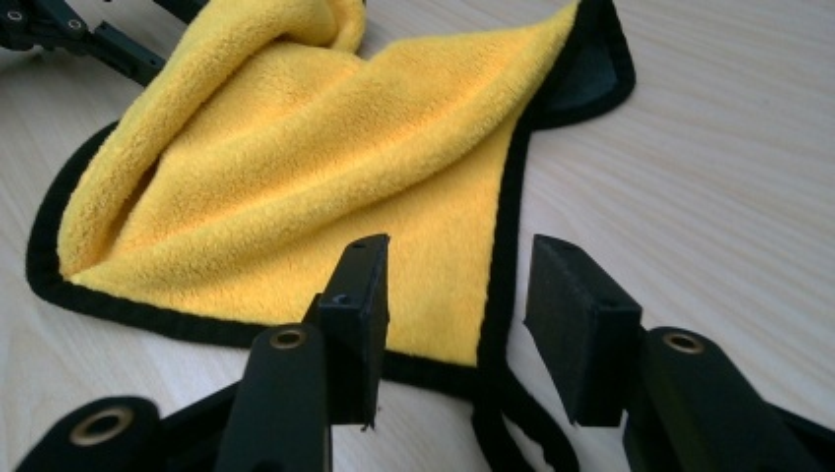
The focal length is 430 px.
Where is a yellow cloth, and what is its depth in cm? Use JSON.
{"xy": [290, 148], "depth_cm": 18.6}
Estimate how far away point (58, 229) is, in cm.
18.9
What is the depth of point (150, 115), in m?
0.185
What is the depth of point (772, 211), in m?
0.173
